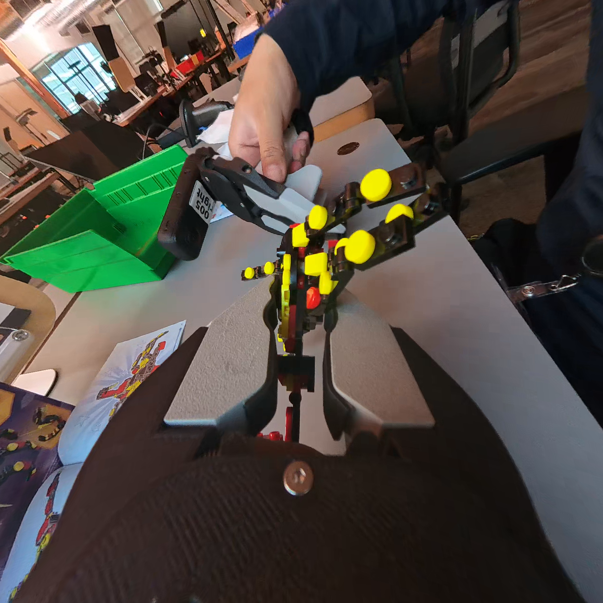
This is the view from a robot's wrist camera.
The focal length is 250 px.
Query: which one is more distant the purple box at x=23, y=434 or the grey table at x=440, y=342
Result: The purple box is further.
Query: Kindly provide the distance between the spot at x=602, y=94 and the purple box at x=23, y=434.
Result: Looks like 511 mm.
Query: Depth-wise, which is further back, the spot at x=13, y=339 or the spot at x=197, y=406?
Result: That's the spot at x=13, y=339.
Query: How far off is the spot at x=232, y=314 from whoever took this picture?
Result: 100 mm from the camera.
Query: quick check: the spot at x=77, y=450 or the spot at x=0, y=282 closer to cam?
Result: The spot at x=77, y=450 is closest.
